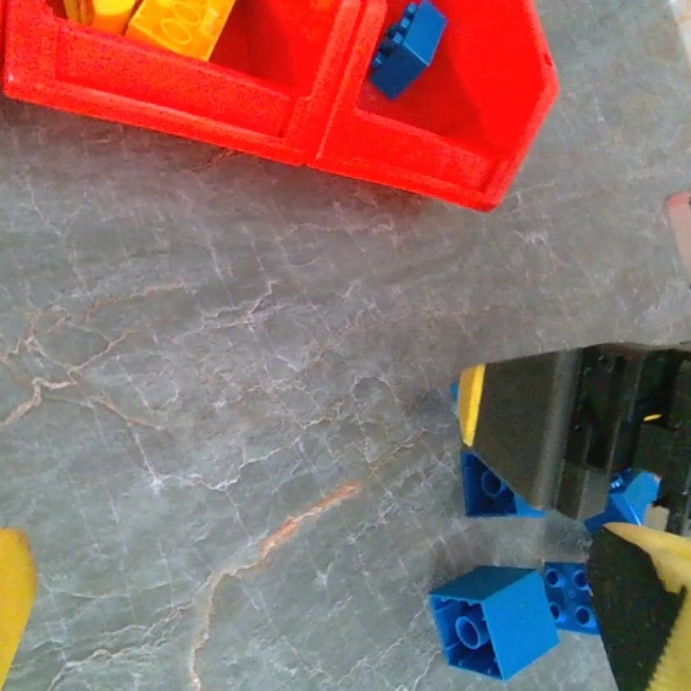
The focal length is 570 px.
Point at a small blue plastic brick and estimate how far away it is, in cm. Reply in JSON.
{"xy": [494, 619], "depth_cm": 22.7}
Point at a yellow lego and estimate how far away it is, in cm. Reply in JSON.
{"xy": [186, 28], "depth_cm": 23.5}
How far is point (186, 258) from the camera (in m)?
0.238
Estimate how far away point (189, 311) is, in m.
0.232
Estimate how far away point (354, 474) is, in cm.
25.0
